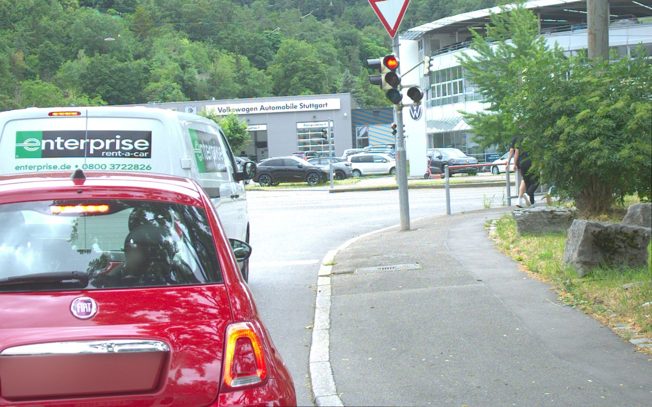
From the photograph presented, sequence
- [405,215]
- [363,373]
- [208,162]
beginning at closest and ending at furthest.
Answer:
[363,373] → [208,162] → [405,215]

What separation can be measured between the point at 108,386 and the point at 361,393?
345 cm

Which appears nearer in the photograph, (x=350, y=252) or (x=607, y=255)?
(x=607, y=255)

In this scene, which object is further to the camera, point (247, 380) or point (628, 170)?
point (628, 170)

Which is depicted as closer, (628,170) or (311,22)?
(628,170)

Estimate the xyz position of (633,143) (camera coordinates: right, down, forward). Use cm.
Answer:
(472, -85, 1772)

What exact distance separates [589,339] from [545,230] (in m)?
6.83

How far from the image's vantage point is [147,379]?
4177mm

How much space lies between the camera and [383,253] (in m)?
15.9

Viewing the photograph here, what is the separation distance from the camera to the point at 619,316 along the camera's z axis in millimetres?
9542

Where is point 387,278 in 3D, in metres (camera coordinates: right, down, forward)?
(0.71, 0.87, 12.93)

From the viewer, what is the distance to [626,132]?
60.5 feet

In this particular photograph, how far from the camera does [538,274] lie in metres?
12.3

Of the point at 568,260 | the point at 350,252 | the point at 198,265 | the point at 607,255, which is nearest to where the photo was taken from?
the point at 198,265

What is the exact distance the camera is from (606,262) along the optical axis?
11.1 m

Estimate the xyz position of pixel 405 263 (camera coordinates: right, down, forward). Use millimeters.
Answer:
(1012, 778, 14316)

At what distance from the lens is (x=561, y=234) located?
15.5 meters

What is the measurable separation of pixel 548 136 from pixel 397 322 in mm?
9158

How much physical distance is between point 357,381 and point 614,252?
4332 mm

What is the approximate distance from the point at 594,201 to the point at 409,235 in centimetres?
309

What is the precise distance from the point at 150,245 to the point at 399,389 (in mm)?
3482

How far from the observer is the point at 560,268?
12.4 meters

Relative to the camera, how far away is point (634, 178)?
18568 millimetres
